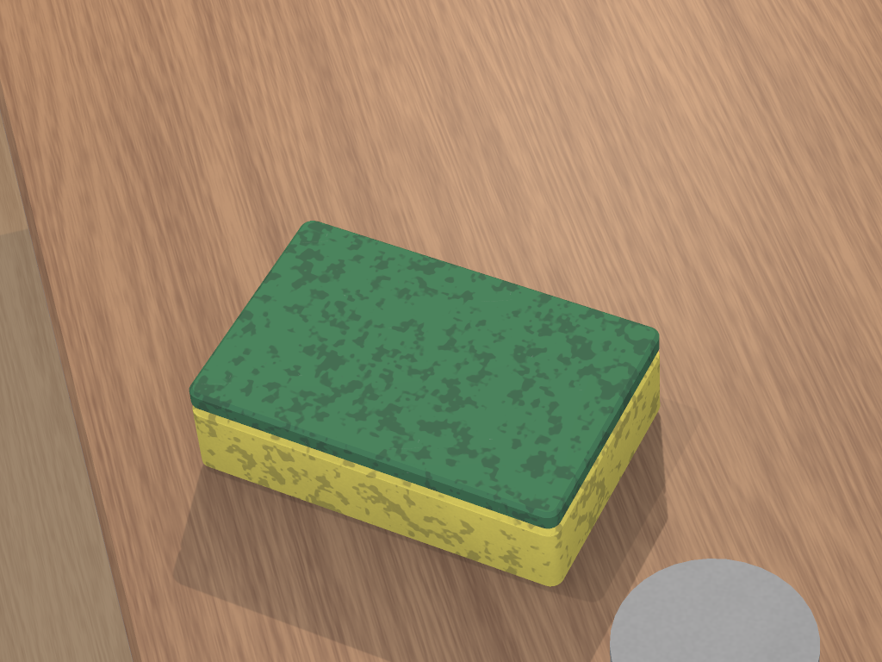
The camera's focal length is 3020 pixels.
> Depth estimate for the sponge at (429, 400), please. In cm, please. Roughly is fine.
About 73 cm
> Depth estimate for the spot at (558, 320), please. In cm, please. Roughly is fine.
About 74 cm
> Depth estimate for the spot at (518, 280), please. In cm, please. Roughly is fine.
About 79 cm
